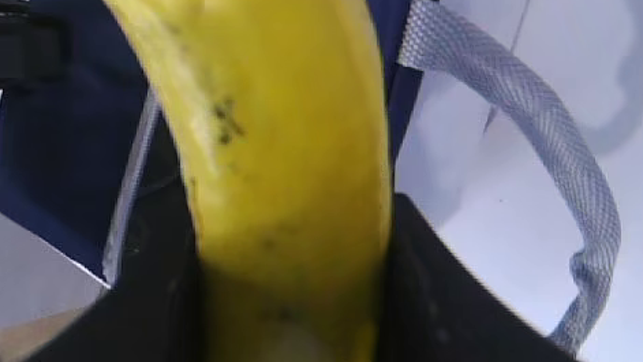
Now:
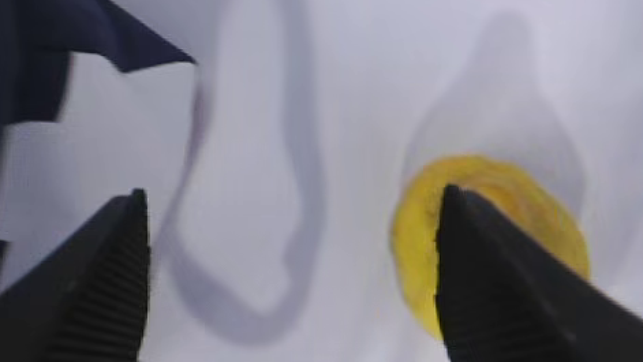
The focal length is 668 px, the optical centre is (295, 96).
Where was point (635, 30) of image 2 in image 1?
out of view
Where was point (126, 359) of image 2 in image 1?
on the gripper
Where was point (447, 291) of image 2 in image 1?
on the gripper
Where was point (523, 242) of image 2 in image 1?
on the gripper
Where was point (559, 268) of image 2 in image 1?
on the gripper
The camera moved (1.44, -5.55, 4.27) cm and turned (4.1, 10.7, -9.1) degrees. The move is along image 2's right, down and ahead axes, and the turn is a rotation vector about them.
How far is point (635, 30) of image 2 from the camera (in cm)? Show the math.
In image 1: out of view, so can't triangulate
Depth ≈ 29.7 cm
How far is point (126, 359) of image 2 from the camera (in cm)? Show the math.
In image 1: it moves with the camera, so can't triangulate
Depth ≈ 10.7 cm
